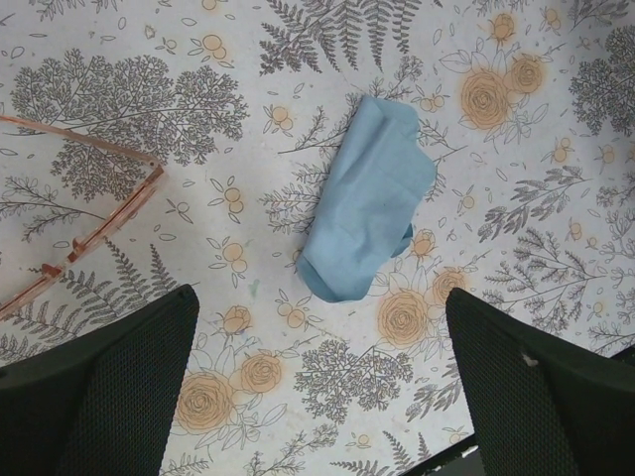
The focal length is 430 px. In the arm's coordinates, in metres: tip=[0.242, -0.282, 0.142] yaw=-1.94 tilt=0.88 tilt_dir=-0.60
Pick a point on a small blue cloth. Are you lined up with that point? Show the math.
Small blue cloth: pixel (381, 178)
Going straight down, the gripper lands at: (271, 266)
Error right in the picture ≈ 0.074 m
Error up in the picture ≈ 0.059 m
Picture right, in the arm's axes = (cos(yaw), sin(yaw)) = (cos(-1.94), sin(-1.94)) = (-0.361, -0.933)
Picture up, in the arm's axes = (-sin(yaw), cos(yaw)) = (0.933, -0.361)
Move = error right · picture right + error up · picture up = 0.074 · (-0.361, -0.933) + 0.059 · (0.933, -0.361) = (0.028, -0.090) m
New position = tip + move = (0.242, -0.282) + (0.028, -0.090) = (0.270, -0.372) m
Length of the move = √(0.028² + (-0.090)²) = 0.094 m
Lined up (within 0.02 m)? 0.094 ≥ 0.02, so no
